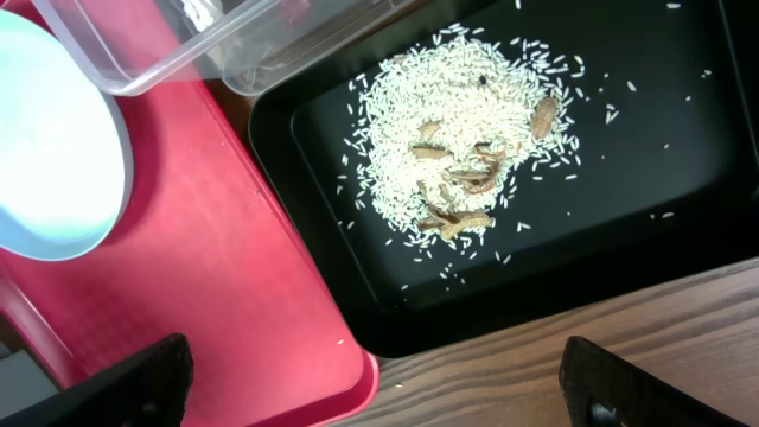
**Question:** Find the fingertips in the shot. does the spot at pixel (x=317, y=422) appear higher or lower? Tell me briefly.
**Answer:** The spot at pixel (x=317, y=422) is lower in the shot.

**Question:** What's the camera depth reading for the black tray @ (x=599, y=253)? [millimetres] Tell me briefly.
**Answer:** The camera is 246 millimeters from the black tray @ (x=599, y=253).

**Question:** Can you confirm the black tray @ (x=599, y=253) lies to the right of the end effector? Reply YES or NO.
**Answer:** YES.

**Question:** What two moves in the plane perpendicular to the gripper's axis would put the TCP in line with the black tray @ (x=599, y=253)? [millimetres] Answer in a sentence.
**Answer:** It's 143 millimeters to the right and 55 millimeters down in the gripper's frame.

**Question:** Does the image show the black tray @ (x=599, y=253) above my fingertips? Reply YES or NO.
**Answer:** YES.

